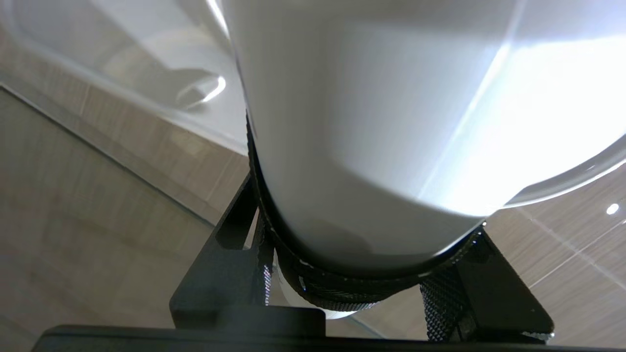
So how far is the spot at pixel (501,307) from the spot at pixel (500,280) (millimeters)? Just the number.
8
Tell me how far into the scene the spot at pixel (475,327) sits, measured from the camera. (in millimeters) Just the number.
67
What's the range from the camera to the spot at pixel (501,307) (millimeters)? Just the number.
69
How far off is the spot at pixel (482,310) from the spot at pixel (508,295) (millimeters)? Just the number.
9
